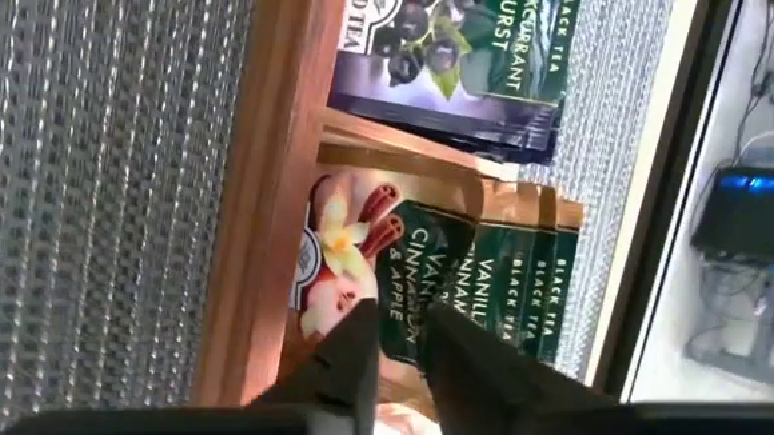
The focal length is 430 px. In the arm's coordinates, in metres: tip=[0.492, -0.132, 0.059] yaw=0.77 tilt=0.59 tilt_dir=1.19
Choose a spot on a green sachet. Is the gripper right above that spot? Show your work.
Green sachet: pixel (431, 272)
Spot straight below the gripper: (360, 295)
Error right in the image ≈ 0.017 m
Error up in the image ≈ 0.007 m
Image right, in the arm's axes = (cos(yaw), sin(yaw)) = (cos(0.77), sin(0.77)) = (0.718, 0.696)
Image up, in the arm's axes = (-sin(yaw), cos(yaw)) = (-0.696, 0.718)
Move = error right × image right + error up × image up = 0.017 × (0.718, 0.696) + 0.007 × (-0.696, 0.718) = (0.007, 0.017) m
New position = tip + move = (0.492, -0.132) + (0.007, 0.017) = (0.499, -0.115) m
Length of the move = √(0.007² + 0.017²) = 0.018 m
Lined up (within 0.02 m)? 0.018 < 0.02, so yes
